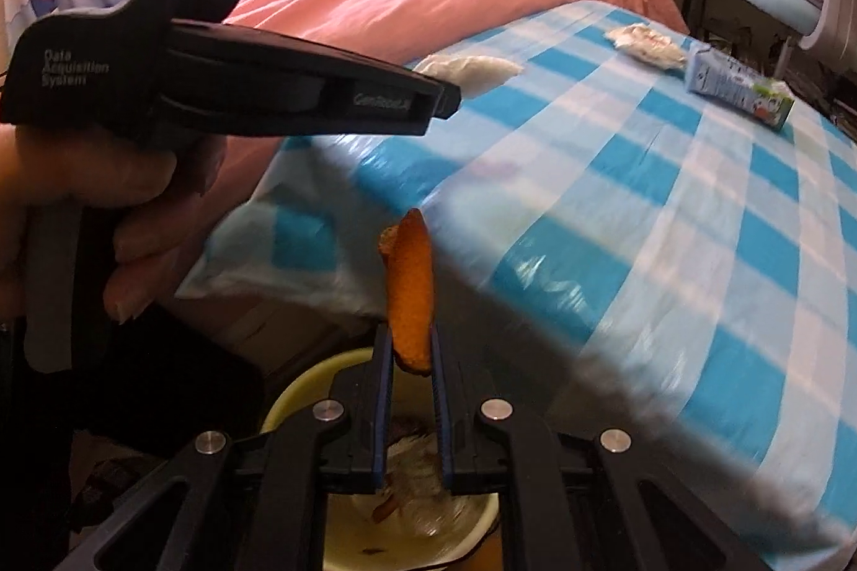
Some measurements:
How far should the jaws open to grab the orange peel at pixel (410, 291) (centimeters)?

1.7

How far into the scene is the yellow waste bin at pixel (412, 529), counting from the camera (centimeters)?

34.4

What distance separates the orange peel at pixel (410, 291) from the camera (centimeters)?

12.7

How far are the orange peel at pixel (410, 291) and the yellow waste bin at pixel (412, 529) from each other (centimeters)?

37.5

